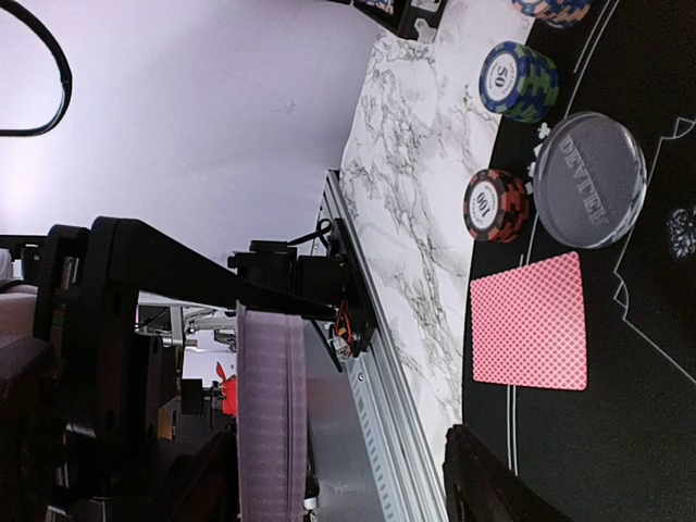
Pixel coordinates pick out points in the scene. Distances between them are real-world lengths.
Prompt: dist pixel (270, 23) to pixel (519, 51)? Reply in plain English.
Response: Estimated: 16.3 in.

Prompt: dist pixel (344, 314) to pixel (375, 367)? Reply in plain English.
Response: Estimated: 3.3 in.

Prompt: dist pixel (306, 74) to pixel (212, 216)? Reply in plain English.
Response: Estimated: 11.7 in.

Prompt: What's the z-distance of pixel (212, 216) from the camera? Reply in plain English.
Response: The camera is 25.3 in from pixel (212, 216).

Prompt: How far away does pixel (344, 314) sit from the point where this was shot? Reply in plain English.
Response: 17.5 in.

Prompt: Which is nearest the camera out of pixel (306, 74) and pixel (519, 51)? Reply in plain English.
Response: Pixel (519, 51) is the nearer one.

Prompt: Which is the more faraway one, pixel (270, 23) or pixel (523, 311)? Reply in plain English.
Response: That's pixel (270, 23).

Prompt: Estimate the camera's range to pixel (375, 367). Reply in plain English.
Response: Roughly 15.0 in from the viewpoint.

